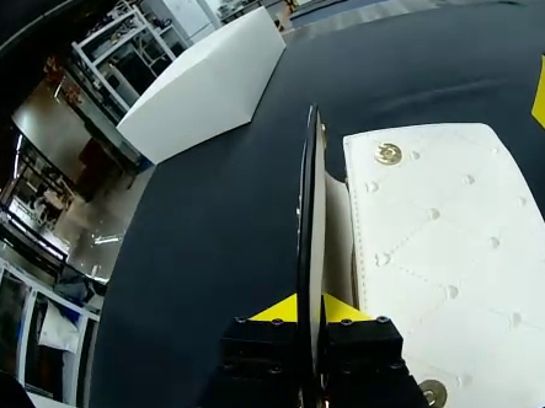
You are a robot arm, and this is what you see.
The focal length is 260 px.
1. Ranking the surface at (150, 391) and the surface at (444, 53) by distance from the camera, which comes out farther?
surface at (444, 53)
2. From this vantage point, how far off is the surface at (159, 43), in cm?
310.0
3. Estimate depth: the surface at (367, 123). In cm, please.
30.5
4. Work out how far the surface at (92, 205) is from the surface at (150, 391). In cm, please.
425.5
